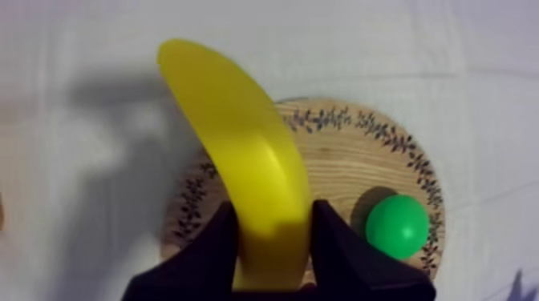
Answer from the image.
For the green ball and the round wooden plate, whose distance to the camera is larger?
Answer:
The round wooden plate.
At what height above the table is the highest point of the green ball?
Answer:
0.059 m.
